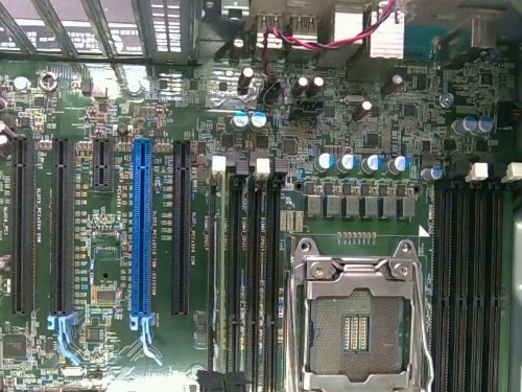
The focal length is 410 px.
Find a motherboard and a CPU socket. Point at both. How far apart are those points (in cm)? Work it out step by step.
Motherboard: at (157, 225), depth ≈ 21.8 cm
CPU socket: at (358, 355), depth ≈ 22.3 cm
Gap in the image plane ≈ 13.0 cm
Depth gap = 22.3 − 21.8 = 0.5 cm
Straight-line distance = √(gap in the image plane² + depth gap²) = √(13.0² + 0.5²) = 13.0 cm
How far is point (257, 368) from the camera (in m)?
0.221
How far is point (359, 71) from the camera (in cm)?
21.3
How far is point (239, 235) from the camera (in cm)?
21.9
